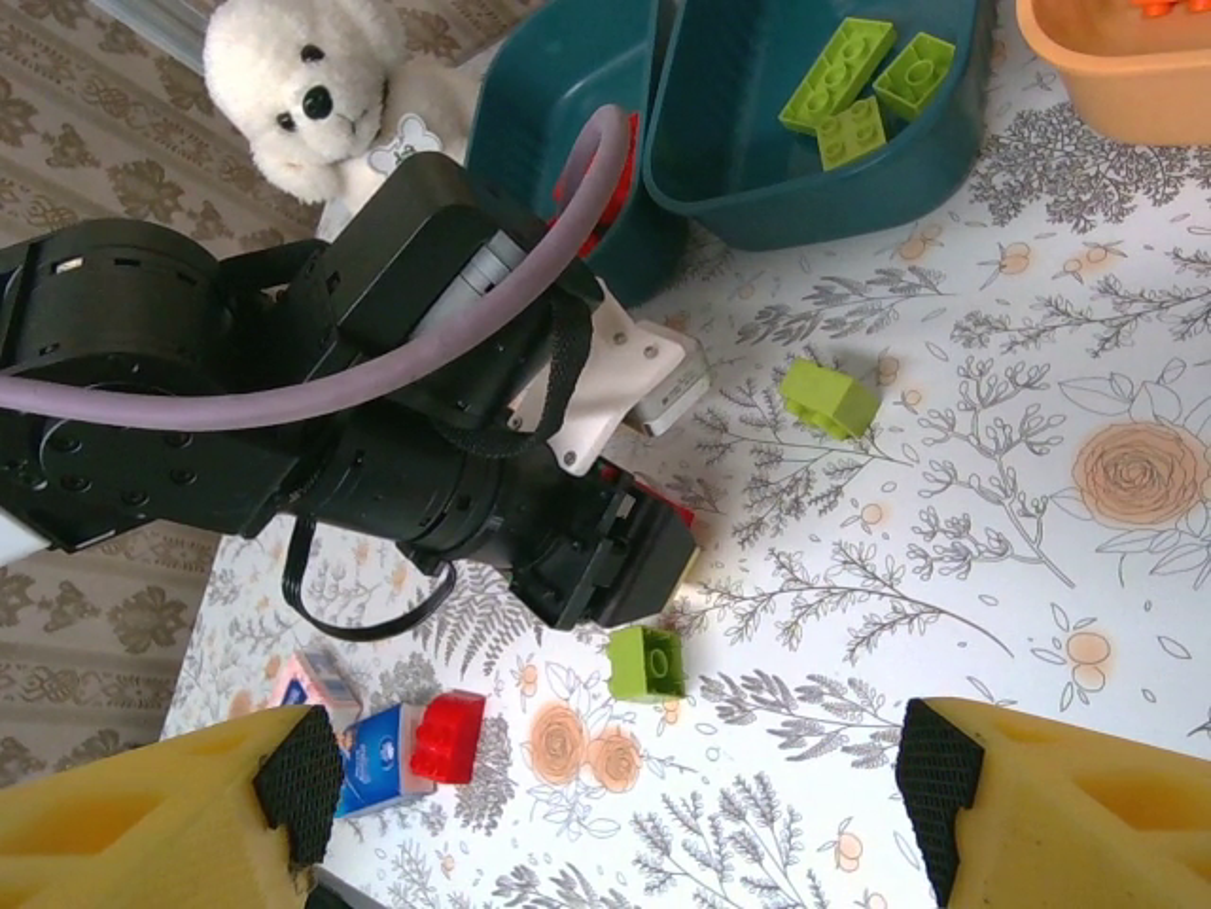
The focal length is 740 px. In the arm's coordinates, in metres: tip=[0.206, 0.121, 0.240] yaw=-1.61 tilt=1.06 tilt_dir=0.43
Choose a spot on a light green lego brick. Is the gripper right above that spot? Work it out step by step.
Light green lego brick: at (859, 46)
Where the gripper would land: (1034, 774)
Error right in the picture ≈ 0.007 m (as if seen from straight overhead; perspective puts the point's pixel left of the landing spot)
Error up in the picture ≈ 0.356 m
Picture right, in the arm's axes = (cos(yaw), sin(yaw)) = (cos(-1.61), sin(-1.61)) = (-0.039, -0.999)
Picture up, in the arm's axes = (-sin(yaw), cos(yaw)) = (0.999, -0.039)
Move = error right × picture right + error up × picture up = 0.007 × (-0.039, -0.999) + 0.356 × (0.999, -0.039) = (0.355, -0.021) m
New position = tip + move = (0.206, 0.121) + (0.355, -0.021) = (0.561, 0.100) m
Distance to move = √(0.355² + (-0.021)²) = 0.356 m
Lined up (within 0.02 m)? 0.356 ≥ 0.02, so no
